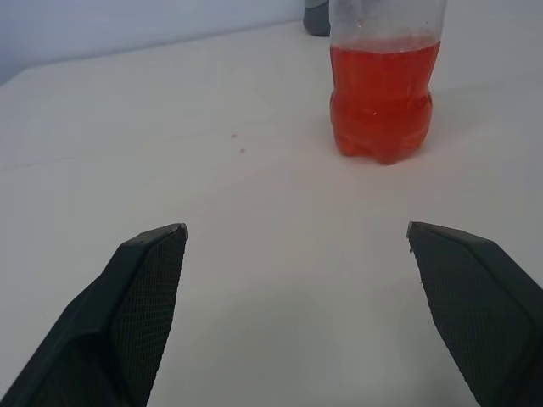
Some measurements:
<question>Is the bottle near [386, 93] less than 5.5 inches from the camera?</question>
<answer>No</answer>
<question>Estimate how far from the lens point [428, 77] is. In inches, please. Leave out the unit.</question>
<answer>7.6</answer>
<question>What distance is point [333, 155] from the camera at (inches)? Leave out the unit.</question>
<answer>9.0</answer>
<question>When you look at this photo, can you tell me which of the two, point [394, 156] or point [400, 67], is positioned farther away from the camera that took it?</question>
<answer>point [394, 156]</answer>
<question>Relative to point [165, 328], how far back does point [386, 159] sit (inches)? Leave out the unit.</question>
<answer>5.2</answer>
<question>If I'm looking through this camera, how far away is point [148, 381] (inches)? Leave out the unit.</question>
<answer>2.8</answer>
